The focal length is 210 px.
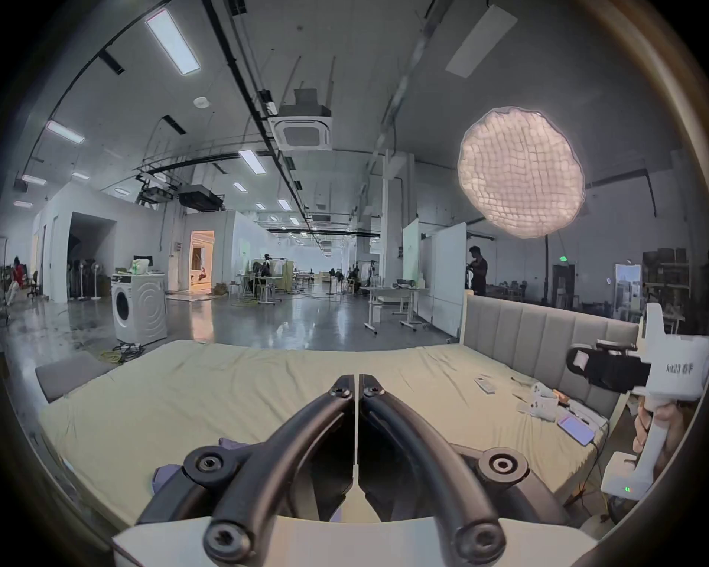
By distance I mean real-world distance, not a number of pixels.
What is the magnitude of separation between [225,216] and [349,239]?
4686 millimetres

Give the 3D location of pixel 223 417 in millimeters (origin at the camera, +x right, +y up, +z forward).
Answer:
(-413, -420, 492)

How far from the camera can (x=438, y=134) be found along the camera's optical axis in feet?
16.091

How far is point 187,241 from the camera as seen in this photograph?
19.941ft

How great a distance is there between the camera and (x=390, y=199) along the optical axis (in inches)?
250.85

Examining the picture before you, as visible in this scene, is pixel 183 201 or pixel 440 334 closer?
pixel 440 334

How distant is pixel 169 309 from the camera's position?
12.038 feet

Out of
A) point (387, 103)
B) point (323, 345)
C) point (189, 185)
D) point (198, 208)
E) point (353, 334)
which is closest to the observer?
point (323, 345)

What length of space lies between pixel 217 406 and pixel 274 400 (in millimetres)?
208

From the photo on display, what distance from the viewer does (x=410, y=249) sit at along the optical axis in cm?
453.2

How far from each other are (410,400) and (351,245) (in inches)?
298.43

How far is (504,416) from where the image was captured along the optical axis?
0.523 m

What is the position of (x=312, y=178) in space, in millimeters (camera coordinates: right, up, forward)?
(-1749, 4324, 7950)

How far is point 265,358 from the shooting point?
1023mm

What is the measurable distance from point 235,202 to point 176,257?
3034 millimetres

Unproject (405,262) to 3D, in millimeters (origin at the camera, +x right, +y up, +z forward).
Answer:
(1194, 498, 4862)

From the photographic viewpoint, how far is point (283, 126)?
8.726 ft

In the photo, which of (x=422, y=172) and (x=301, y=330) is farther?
(x=422, y=172)

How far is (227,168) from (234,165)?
0.389 meters

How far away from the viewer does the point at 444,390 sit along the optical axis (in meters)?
0.762

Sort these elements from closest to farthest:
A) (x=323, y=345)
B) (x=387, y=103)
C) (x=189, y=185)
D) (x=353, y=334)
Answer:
(x=323, y=345) → (x=353, y=334) → (x=387, y=103) → (x=189, y=185)

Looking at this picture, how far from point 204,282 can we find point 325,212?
5375mm
